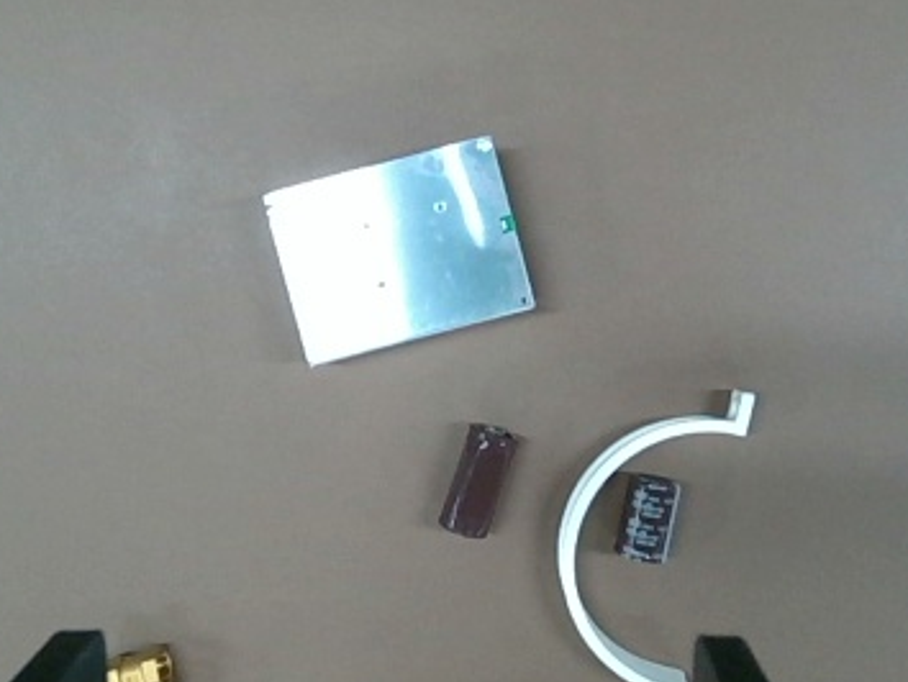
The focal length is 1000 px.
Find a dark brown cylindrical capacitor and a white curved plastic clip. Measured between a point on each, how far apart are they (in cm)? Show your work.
Dark brown cylindrical capacitor: pixel (491, 444), depth: about 57.1 cm
White curved plastic clip: pixel (663, 680), depth: about 58.1 cm
Gap across the image: about 17.3 cm
Depth gap = 58.1 - 57.1 = 1.0 cm
Distance = sqrt(gap across the image^2 + depth gap^2) = sqrt(17.3^2 + 1.0^2) = 17.3 cm
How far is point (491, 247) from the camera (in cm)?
55.0
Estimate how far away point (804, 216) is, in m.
0.587
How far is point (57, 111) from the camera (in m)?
0.586
